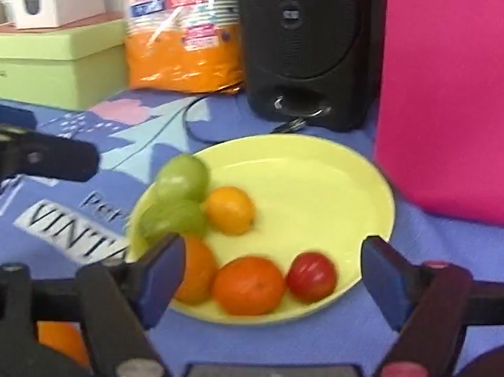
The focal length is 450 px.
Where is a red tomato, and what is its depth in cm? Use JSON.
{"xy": [311, 278], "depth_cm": 24.3}
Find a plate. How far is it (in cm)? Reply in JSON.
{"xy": [318, 194], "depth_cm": 34.1}
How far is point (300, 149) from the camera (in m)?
0.374
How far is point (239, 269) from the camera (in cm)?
24.4
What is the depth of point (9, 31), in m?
0.553
